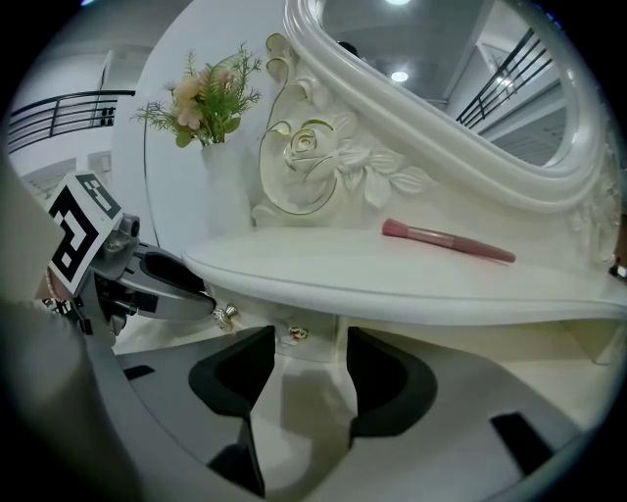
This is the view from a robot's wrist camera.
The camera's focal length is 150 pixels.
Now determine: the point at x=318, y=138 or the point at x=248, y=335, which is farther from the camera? point at x=318, y=138
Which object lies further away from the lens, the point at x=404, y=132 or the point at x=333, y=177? point at x=333, y=177
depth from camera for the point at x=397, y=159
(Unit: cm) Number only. 12.3
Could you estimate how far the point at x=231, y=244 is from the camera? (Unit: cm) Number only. 14.4
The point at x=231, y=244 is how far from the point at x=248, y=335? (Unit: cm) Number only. 10.3
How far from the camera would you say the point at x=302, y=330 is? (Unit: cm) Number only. 9.7
